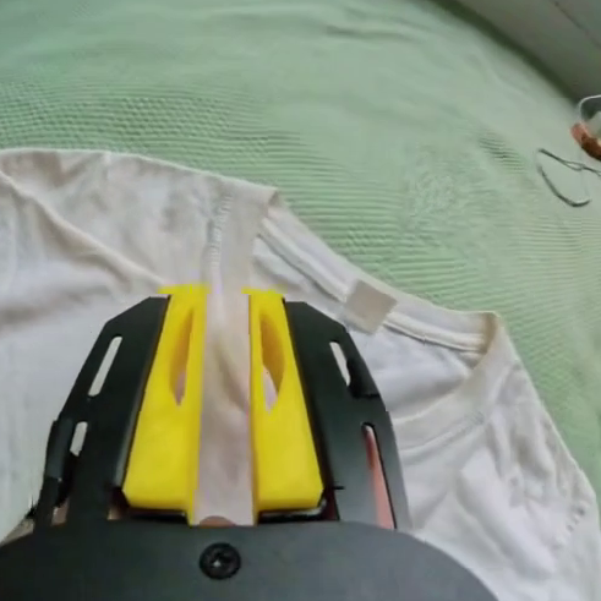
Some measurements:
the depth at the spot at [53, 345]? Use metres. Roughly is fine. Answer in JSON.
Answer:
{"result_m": 0.14}
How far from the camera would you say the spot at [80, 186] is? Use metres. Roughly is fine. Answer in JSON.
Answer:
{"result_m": 0.17}
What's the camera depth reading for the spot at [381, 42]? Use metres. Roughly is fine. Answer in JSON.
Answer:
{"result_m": 0.39}
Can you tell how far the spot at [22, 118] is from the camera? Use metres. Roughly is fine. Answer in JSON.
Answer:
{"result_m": 0.17}
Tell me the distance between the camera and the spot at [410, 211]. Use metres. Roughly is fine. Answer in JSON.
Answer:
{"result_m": 0.26}
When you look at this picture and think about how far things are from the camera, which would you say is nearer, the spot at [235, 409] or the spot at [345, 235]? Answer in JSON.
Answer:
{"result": "spot at [235, 409]"}
